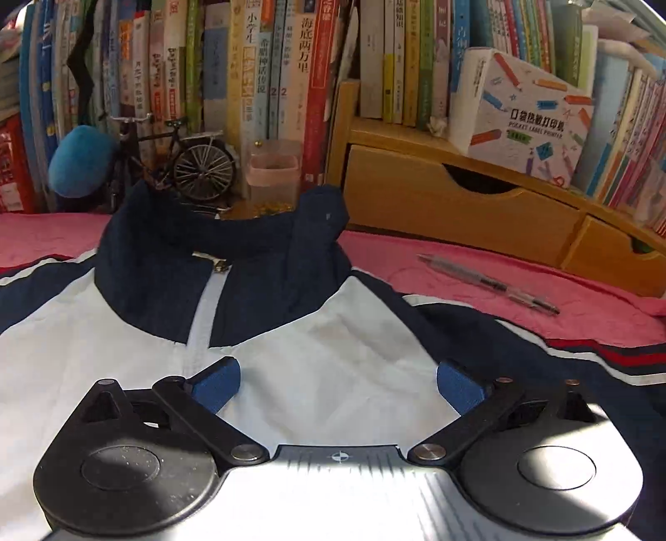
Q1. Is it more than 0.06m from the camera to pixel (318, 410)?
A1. yes

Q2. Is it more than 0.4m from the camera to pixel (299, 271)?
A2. no

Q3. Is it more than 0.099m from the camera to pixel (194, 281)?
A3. yes

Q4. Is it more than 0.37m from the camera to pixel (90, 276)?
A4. no

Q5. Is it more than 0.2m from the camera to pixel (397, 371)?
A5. no

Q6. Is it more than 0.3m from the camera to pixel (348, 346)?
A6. no

